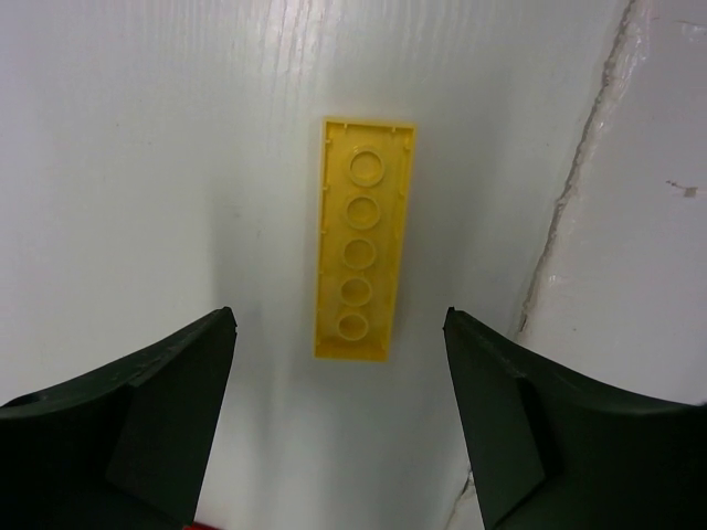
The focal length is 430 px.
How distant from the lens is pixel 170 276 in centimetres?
17.7

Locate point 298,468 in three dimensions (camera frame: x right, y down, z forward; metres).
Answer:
(-0.030, 0.104, 0.220)

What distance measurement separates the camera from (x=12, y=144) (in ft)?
0.509

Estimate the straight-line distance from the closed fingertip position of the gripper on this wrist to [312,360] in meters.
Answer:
0.052

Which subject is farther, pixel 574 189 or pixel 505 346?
pixel 574 189

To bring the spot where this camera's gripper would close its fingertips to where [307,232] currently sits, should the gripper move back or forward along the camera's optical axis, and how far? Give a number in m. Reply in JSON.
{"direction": "forward", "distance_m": 0.020}

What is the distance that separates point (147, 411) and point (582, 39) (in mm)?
168

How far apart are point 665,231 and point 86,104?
22.1cm

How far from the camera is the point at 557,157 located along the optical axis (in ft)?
0.521

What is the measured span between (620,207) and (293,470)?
19.3cm

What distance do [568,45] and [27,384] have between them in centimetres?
26.3

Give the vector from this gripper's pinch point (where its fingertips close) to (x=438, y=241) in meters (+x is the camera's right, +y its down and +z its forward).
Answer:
(0.038, -0.028, 0.022)

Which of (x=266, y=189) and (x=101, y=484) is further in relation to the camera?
(x=266, y=189)

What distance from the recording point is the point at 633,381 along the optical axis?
197mm

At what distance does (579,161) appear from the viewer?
15.8cm

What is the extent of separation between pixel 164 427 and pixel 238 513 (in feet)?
0.560

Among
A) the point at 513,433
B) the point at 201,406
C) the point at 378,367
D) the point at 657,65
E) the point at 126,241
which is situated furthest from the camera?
the point at 378,367

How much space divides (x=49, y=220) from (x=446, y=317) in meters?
0.162

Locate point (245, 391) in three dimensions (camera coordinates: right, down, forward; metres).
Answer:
(-0.052, 0.058, 0.200)

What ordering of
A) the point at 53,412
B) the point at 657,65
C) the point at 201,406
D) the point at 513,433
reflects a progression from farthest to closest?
the point at 657,65 > the point at 201,406 > the point at 513,433 > the point at 53,412

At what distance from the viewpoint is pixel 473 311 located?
184 mm

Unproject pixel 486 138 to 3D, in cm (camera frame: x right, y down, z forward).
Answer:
(4.7, -4.6, 15.6)

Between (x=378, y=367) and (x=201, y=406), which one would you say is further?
(x=378, y=367)

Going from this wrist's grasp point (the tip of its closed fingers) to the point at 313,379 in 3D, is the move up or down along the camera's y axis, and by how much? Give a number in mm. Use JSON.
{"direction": "down", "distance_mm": 33}

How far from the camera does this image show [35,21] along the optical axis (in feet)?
0.459

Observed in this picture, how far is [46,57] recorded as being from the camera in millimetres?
144

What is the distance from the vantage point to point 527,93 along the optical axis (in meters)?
0.150
